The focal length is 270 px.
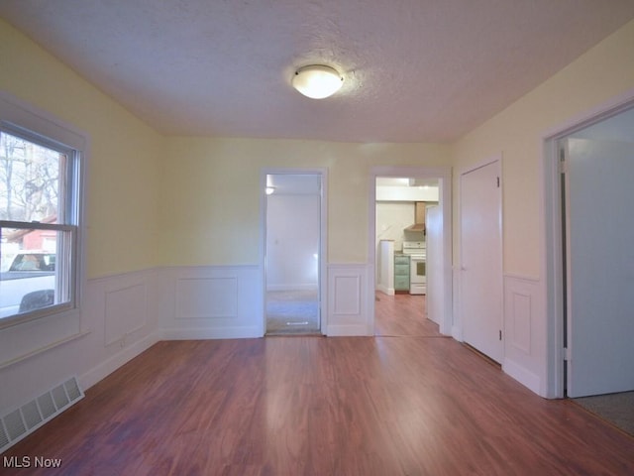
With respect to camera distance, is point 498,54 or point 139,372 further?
point 139,372

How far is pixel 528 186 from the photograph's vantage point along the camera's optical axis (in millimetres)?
2281

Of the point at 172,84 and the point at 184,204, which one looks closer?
the point at 172,84

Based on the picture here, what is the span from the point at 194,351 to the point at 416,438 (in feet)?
7.61

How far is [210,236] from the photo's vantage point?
131 inches

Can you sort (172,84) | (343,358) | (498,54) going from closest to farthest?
(498,54) < (172,84) < (343,358)

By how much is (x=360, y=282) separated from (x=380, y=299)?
2.29 m

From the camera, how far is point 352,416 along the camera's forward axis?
72.5 inches

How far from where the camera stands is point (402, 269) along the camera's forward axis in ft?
20.2

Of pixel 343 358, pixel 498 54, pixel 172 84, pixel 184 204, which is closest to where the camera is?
pixel 498 54

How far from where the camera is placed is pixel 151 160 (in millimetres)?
3100

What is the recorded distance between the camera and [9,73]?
162cm

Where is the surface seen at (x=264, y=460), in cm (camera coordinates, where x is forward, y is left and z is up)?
(148, 29, -122)

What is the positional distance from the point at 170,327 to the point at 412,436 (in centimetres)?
285

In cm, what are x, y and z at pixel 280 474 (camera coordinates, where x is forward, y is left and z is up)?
(139, 19, -122)

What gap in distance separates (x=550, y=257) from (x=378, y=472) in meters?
1.96

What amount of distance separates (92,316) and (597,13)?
398cm

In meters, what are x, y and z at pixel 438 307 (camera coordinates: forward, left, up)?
(3.83, -1.73, -0.99)

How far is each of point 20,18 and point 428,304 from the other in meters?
4.94

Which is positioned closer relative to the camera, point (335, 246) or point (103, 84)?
point (103, 84)

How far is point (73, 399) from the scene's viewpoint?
1989 mm

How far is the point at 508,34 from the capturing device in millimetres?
1618

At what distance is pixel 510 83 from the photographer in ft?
6.98
